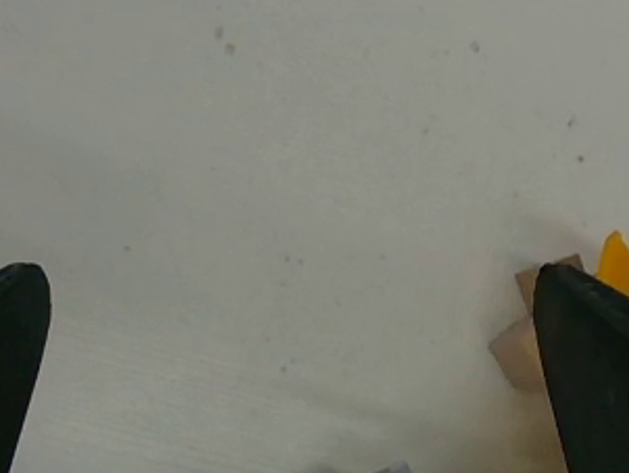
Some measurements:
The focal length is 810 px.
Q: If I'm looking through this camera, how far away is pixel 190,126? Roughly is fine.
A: Depth: 44 cm.
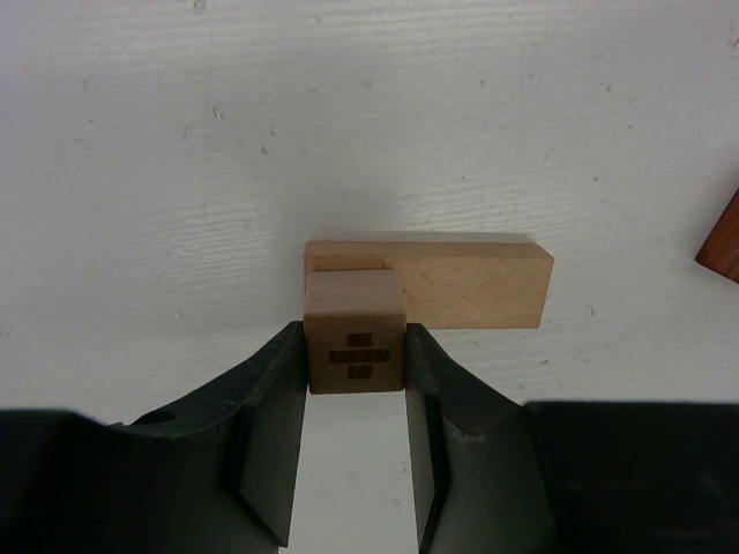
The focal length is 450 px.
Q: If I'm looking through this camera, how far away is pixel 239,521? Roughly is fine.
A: Depth: 7 cm.
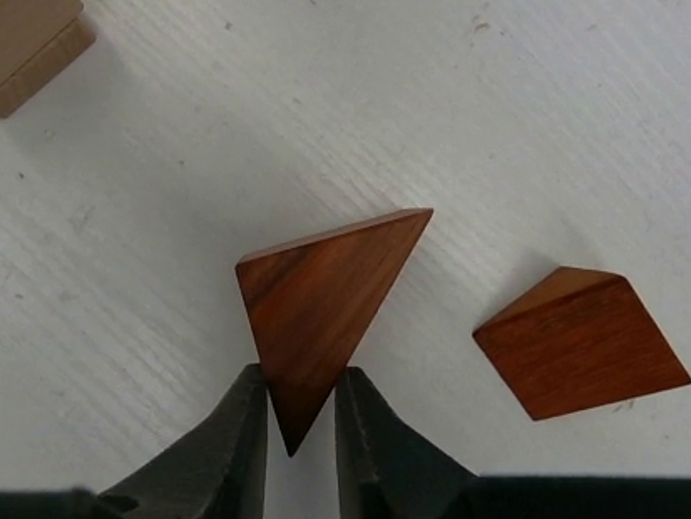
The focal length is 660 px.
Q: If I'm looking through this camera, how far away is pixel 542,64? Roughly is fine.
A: Depth: 16 cm.
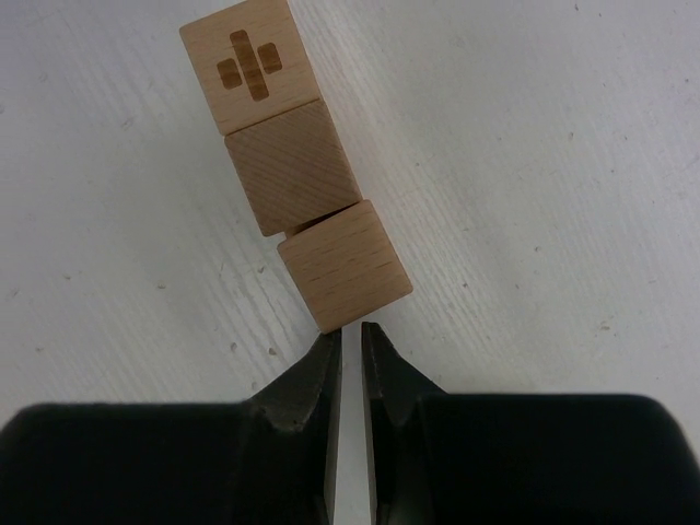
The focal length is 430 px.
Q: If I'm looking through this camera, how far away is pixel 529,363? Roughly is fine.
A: Depth: 17 cm.
